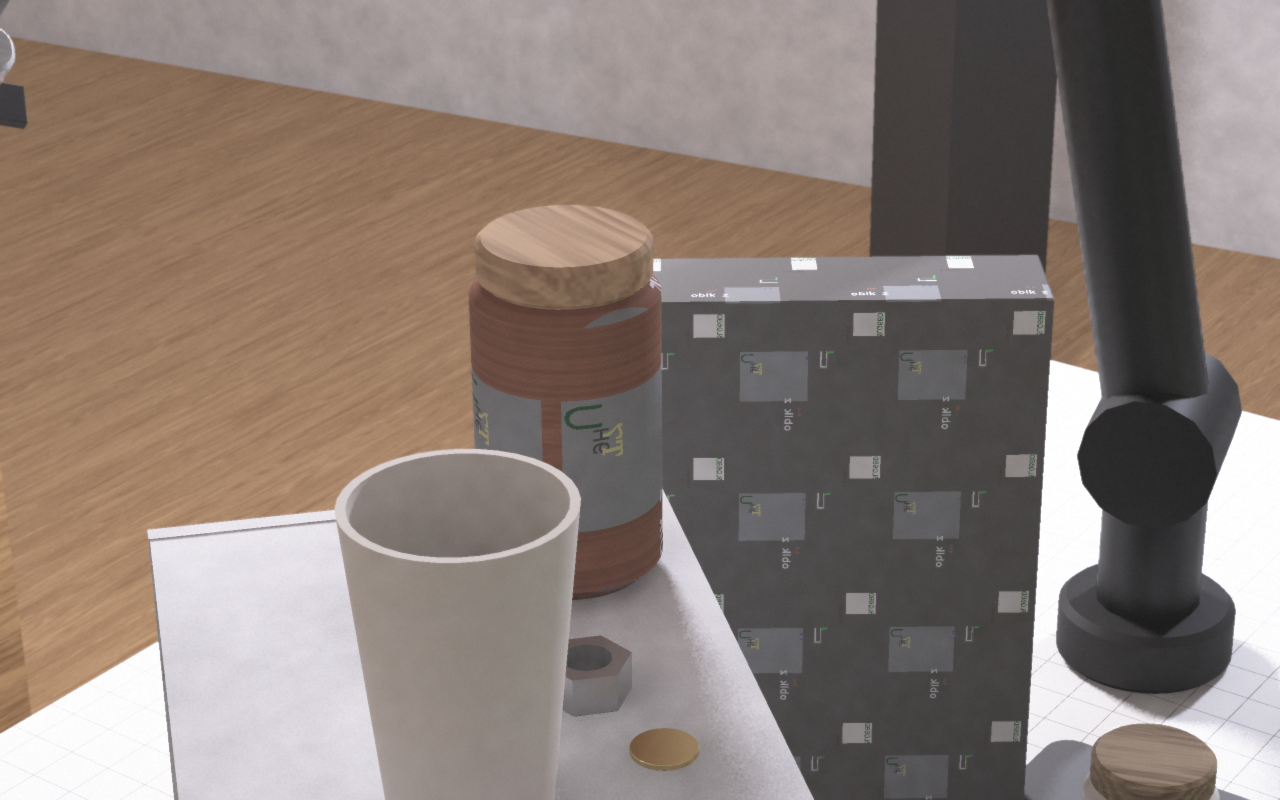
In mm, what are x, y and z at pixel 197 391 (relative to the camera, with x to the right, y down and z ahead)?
(-616, -12, 3798)

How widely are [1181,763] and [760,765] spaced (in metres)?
0.416

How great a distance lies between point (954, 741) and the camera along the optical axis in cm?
132.1

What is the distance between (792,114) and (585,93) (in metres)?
0.392

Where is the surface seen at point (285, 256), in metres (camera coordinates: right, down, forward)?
(-0.551, -0.223, 4.241)

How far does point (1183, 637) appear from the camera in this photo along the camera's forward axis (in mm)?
1458

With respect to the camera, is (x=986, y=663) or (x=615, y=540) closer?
(x=615, y=540)

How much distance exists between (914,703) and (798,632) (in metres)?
0.069

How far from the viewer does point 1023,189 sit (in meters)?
3.534

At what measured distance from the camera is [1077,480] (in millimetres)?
1700

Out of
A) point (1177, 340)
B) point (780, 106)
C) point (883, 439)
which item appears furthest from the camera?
point (780, 106)

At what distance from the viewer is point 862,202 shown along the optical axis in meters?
4.426

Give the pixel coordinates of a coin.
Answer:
[664, 749]

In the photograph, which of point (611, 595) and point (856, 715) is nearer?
point (611, 595)

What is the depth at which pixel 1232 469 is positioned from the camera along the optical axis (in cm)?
171.2

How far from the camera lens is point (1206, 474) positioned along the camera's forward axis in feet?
4.628

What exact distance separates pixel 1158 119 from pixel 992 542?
9.68 inches

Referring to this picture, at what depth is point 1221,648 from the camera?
1474 mm

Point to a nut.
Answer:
(596, 676)
